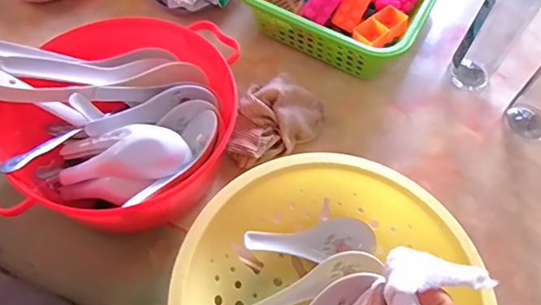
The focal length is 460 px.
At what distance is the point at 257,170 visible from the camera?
42.7 centimetres

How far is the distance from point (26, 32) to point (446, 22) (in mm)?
604

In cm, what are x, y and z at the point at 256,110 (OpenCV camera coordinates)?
(-1.5, -4.6, 49.5)

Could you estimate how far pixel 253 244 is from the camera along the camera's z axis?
1.369 ft

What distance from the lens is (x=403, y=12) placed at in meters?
0.55

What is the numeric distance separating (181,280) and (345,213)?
169mm

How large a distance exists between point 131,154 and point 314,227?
0.603ft

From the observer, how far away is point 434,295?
280mm

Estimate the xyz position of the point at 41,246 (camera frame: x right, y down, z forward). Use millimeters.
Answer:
(-218, 88, 451)

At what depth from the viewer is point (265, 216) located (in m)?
0.45

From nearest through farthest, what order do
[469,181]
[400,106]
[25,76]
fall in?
[25,76], [469,181], [400,106]

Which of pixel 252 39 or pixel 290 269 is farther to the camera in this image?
pixel 252 39

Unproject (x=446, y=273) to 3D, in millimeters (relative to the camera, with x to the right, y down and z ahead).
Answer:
(105, 72, 282)

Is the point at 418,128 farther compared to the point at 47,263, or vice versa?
the point at 418,128

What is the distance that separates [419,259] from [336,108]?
11.24 inches

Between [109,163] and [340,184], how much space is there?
217 mm

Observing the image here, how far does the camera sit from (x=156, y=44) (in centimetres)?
48.3

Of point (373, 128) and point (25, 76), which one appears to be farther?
point (373, 128)

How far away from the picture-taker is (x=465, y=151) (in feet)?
1.71

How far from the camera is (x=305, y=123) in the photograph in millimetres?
501

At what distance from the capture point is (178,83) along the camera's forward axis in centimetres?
46.8

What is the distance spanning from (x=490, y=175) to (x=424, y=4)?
20.8 cm

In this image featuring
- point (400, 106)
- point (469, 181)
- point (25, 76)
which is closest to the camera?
point (25, 76)
